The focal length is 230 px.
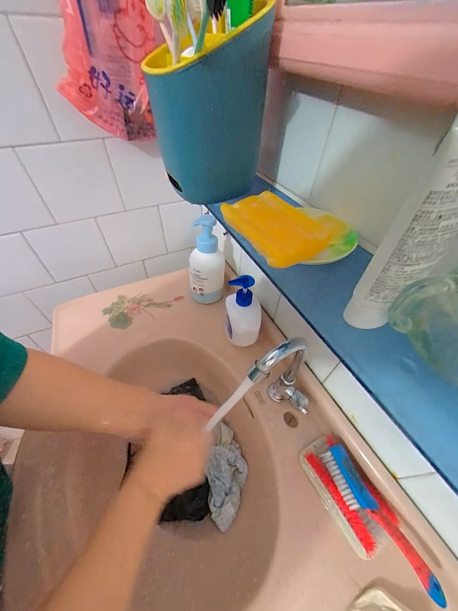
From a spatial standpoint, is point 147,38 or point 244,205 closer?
point 244,205

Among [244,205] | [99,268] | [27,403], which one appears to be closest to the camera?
[244,205]

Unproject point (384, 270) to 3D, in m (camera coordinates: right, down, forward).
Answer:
(0.092, -0.021, 0.138)

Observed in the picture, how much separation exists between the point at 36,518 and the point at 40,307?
480mm

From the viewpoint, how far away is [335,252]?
0.761ft

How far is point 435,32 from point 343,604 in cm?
53.7

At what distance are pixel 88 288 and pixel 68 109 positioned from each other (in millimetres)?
406

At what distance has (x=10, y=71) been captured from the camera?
34.9 centimetres

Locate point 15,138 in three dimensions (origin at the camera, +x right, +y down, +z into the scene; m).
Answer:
(-0.366, -0.286, 0.399)

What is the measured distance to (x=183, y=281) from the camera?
615 mm

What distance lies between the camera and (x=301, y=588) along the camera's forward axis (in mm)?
281

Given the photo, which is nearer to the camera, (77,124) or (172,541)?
(172,541)

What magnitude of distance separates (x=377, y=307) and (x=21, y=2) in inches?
22.06

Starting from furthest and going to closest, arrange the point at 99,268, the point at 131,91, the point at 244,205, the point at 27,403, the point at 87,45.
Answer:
the point at 99,268, the point at 131,91, the point at 87,45, the point at 27,403, the point at 244,205

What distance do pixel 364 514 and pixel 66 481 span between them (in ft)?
1.355

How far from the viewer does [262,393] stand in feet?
1.428

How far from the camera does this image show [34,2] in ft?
0.995

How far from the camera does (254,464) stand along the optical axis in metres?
0.420

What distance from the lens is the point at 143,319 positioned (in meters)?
0.530

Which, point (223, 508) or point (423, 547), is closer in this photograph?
point (423, 547)

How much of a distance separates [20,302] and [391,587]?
853mm

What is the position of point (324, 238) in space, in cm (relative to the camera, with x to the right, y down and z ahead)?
(8.9, -6.3, 21.8)

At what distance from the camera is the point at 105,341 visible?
1.612 ft
